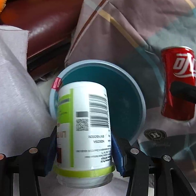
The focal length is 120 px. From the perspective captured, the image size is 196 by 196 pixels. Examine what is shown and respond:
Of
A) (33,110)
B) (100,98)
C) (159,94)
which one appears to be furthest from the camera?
(159,94)

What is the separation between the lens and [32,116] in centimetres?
13.9

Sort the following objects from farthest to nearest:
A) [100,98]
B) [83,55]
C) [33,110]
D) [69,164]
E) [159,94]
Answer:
1. [83,55]
2. [159,94]
3. [33,110]
4. [100,98]
5. [69,164]

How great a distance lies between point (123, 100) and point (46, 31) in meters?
0.37

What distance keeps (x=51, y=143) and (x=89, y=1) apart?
317 millimetres

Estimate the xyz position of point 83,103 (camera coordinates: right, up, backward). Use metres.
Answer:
(-0.011, -0.004, -0.090)

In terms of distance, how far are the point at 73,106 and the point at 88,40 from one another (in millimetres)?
240

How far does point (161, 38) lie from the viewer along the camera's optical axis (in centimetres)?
20.6

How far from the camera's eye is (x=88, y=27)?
0.805 feet

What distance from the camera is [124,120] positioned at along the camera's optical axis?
35.0 cm

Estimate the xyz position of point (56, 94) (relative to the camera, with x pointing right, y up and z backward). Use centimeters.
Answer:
(-8.9, 0.7, -23.9)

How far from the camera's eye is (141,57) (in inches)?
9.92

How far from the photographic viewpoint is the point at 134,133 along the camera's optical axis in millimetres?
250

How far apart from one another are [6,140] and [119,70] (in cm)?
29.5

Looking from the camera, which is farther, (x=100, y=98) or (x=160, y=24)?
(x=160, y=24)

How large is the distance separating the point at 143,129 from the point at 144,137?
0.167 feet

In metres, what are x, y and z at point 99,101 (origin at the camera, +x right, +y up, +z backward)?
(0.002, -0.003, -0.097)

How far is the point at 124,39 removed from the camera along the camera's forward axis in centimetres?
24.8

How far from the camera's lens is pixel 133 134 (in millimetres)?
253

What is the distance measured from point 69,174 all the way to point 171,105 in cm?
13.1

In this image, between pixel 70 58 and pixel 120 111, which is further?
pixel 120 111

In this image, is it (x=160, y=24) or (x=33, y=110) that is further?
(x=160, y=24)

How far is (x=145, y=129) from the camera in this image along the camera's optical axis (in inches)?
13.78
